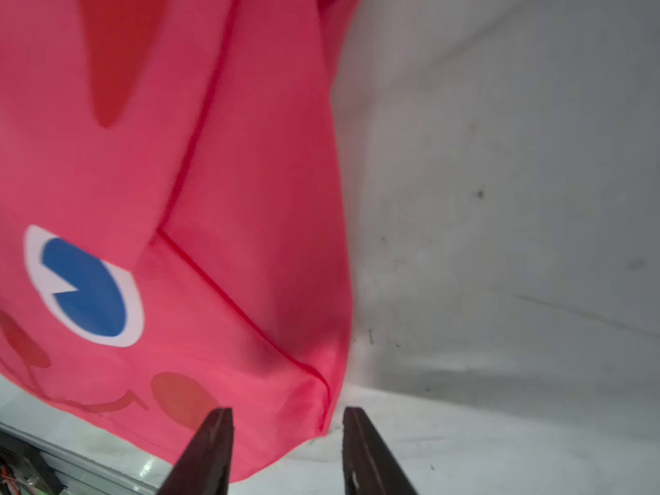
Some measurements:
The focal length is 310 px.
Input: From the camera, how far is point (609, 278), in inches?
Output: 3.0
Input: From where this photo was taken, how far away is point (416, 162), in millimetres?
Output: 74
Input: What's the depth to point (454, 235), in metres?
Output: 0.079
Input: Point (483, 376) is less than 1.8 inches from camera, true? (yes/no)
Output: No.
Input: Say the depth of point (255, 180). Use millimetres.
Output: 77
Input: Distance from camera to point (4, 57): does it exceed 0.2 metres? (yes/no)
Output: No.
